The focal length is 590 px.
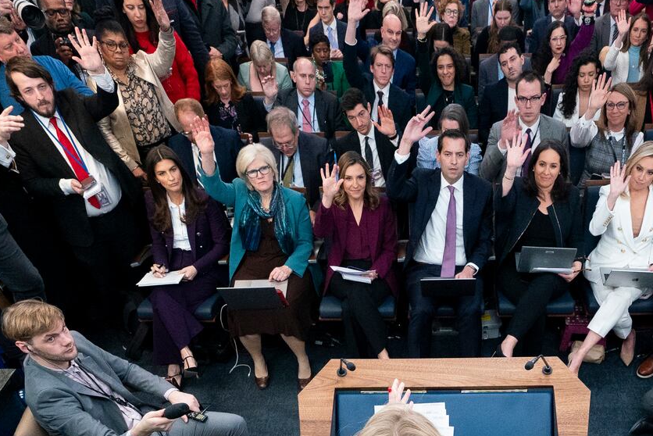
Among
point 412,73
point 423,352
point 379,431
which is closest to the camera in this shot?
point 379,431

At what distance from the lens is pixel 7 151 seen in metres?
3.88

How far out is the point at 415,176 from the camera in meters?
3.80

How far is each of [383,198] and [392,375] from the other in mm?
1789

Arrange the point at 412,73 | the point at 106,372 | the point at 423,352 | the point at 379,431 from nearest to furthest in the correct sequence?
the point at 379,431 < the point at 106,372 < the point at 423,352 < the point at 412,73

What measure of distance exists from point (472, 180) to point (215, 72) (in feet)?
8.07

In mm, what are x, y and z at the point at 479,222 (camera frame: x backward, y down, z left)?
(-3715, 26, -1006)

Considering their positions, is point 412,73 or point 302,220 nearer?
point 302,220

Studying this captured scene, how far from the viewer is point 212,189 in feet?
13.4

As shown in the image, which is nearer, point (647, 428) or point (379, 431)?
point (379, 431)

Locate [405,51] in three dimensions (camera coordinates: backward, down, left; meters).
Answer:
(-5.63, -1.54, -0.78)

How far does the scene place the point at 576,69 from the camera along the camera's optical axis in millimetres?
4298

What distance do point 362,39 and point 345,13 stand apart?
1921 millimetres

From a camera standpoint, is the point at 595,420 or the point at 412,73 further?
the point at 412,73

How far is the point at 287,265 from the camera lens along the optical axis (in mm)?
3791

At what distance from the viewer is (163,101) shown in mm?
4692

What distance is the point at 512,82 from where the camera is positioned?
4.63m

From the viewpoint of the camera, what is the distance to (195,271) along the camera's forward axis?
3949 millimetres

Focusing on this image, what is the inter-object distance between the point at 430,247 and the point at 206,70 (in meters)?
2.61

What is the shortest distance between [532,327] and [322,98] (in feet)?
8.18

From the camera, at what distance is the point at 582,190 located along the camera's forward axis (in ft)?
12.6

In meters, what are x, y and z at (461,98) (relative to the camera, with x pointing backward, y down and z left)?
(-4.94, -1.00, -1.15)

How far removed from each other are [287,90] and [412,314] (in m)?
2.34
